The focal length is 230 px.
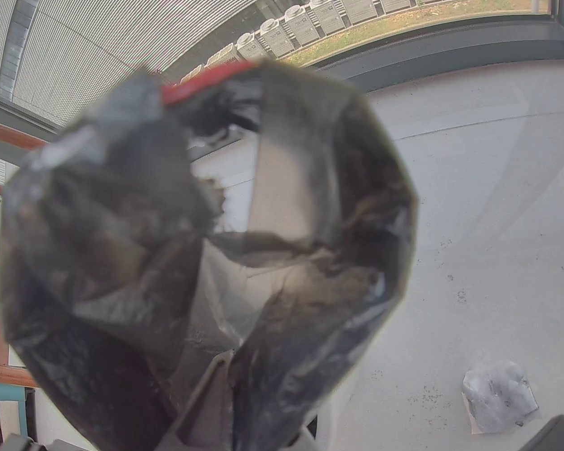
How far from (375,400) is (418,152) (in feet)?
1.315

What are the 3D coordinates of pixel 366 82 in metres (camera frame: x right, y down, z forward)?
(0.186, -0.299, 0.447)

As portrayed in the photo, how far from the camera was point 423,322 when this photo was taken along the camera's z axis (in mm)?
299

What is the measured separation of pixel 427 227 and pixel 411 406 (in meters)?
0.262

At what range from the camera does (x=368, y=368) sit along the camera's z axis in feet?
1.021

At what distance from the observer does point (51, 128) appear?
536 mm

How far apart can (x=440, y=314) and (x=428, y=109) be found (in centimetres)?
35.6

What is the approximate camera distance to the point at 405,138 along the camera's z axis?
39.8 cm

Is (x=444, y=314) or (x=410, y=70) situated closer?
(x=444, y=314)

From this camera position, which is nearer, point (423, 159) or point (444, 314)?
point (444, 314)

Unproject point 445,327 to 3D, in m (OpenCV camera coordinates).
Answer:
(0.235, 0.136, 0.281)

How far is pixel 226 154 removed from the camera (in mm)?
627

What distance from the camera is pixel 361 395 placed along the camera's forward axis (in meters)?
0.298

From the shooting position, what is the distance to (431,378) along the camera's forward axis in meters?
0.265

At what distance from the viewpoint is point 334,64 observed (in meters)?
0.472

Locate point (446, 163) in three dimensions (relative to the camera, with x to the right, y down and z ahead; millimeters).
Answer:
(276, -102, 350)

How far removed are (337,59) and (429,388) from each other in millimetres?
632

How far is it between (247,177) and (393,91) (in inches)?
15.02

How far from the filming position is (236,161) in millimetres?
595

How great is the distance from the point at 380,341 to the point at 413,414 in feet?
0.398
